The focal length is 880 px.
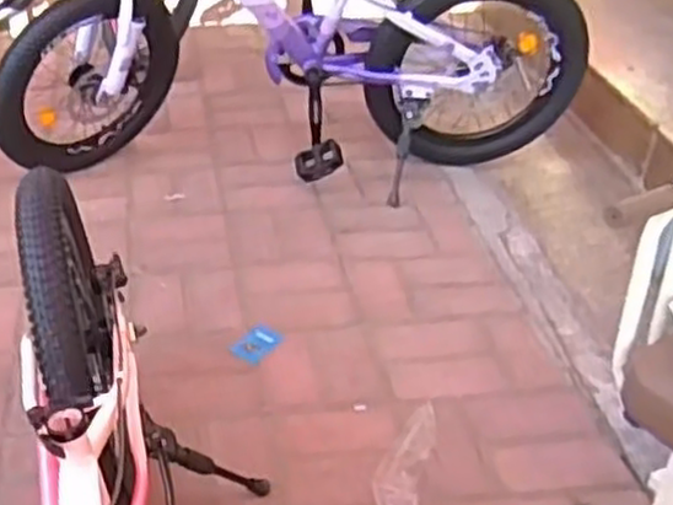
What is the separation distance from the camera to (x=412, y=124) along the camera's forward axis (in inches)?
75.26

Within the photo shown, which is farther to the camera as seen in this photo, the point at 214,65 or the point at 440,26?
the point at 214,65

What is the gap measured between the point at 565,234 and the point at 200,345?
32.57 inches

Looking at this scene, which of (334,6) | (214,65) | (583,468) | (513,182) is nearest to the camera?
(583,468)

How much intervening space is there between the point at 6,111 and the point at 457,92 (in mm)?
928

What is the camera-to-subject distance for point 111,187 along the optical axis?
6.106 feet

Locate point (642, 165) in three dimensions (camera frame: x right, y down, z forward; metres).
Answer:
(0.646, -0.186, 2.027)

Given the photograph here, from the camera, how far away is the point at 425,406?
55.59 inches

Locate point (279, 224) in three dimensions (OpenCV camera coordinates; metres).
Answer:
(-0.118, -0.057, 1.786)

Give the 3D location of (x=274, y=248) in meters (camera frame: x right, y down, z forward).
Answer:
(-0.124, -0.007, 1.729)

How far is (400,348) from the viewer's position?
1499 millimetres

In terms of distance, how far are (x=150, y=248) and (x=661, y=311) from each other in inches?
36.91

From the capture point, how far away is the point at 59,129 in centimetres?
181.2

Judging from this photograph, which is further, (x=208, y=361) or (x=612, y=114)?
(x=612, y=114)

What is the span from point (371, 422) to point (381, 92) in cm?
81.2

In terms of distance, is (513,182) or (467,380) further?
(513,182)

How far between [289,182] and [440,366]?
59.6cm

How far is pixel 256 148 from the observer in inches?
80.04

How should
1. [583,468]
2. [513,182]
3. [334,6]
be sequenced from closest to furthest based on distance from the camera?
[583,468] → [334,6] → [513,182]

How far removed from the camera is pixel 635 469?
4.445ft

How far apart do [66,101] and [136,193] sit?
24.0 cm

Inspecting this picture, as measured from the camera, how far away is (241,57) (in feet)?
8.025

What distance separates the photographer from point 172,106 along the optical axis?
7.085 ft
